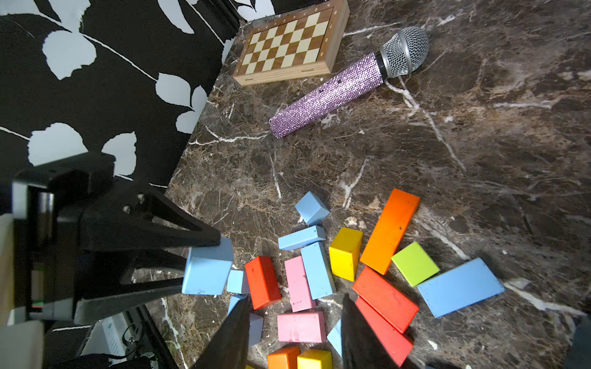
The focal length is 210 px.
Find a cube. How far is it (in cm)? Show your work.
Position in the image: (207, 267)
Endpoints: (186, 261), (229, 270)
Span in pixels = √((229 - 186)² + (270 - 261)²) = 44 px
Physical span ≈ 3.0 cm
Distance = focal length × physical span / span in pixels = 210 × 3.0 / 44 = 14.3 cm
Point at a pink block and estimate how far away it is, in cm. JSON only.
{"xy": [301, 327], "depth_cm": 25.3}
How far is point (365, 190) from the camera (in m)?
0.27
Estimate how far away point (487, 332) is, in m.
0.18
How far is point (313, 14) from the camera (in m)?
0.38
